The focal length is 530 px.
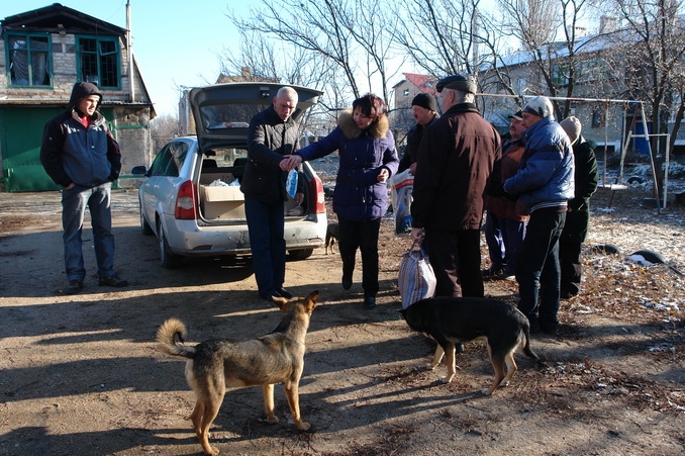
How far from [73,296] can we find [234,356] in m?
3.42

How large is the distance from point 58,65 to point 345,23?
10296 mm

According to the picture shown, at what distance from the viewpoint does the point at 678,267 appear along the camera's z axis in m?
6.48

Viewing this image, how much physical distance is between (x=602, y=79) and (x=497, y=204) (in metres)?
11.9

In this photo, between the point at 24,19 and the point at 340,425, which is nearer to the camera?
the point at 340,425

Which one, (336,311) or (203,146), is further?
(203,146)

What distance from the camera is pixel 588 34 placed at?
46.6ft

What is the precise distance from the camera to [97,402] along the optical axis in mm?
3263

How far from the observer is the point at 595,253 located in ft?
23.7

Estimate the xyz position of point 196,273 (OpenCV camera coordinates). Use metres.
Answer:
(-1.74, 0.54, 6.36)

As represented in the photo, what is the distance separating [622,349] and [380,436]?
227 cm

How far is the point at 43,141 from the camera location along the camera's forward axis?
210 inches

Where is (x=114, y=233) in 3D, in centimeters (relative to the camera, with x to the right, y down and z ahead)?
(-400, 9, 935)

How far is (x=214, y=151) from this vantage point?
6240 mm

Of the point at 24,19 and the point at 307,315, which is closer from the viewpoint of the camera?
the point at 307,315

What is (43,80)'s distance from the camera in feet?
58.8

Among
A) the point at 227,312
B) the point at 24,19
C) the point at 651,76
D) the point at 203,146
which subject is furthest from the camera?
the point at 24,19

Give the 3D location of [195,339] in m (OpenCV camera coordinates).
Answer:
(-1.19, 0.90, 4.30)

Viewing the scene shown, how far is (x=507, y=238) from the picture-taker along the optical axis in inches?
230

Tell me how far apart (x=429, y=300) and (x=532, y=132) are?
161 centimetres

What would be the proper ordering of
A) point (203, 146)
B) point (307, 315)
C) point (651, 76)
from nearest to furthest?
1. point (307, 315)
2. point (203, 146)
3. point (651, 76)

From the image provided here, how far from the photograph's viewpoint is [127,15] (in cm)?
1970

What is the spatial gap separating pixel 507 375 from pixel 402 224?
10.0ft
